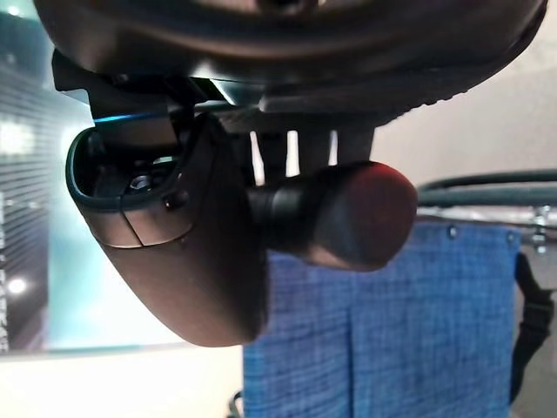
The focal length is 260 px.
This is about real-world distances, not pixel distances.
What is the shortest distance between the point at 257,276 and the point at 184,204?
0.03m

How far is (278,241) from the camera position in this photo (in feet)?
0.27

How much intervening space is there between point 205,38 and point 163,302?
5.8 cm

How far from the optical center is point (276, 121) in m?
0.07

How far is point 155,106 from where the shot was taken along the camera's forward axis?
4.9cm

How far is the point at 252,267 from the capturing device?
0.238 ft

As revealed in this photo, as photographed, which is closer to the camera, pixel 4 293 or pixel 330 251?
pixel 330 251

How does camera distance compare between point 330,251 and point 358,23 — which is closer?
point 358,23

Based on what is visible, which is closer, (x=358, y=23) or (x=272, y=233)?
(x=358, y=23)

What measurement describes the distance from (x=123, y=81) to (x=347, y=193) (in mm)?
51

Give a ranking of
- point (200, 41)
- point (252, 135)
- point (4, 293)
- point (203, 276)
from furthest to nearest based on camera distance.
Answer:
point (4, 293) → point (252, 135) → point (203, 276) → point (200, 41)

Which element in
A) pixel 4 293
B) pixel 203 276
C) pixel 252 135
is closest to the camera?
pixel 203 276

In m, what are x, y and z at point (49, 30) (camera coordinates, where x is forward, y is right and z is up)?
(0.037, -0.033, 0.027)

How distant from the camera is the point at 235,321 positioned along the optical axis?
7.5 cm

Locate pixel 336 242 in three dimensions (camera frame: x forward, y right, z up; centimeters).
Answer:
(6.8, 1.5, -0.6)

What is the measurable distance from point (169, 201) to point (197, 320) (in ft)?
0.12

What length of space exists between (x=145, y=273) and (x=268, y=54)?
0.05 meters

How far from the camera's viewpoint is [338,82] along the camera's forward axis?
0.05m

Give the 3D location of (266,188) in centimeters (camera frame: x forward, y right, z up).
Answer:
(8.3, -0.4, 0.9)

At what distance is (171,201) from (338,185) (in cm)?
3.7

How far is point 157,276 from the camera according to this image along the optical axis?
6.0cm

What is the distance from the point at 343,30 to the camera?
0.04m

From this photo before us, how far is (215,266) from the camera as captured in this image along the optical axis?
6.3 cm
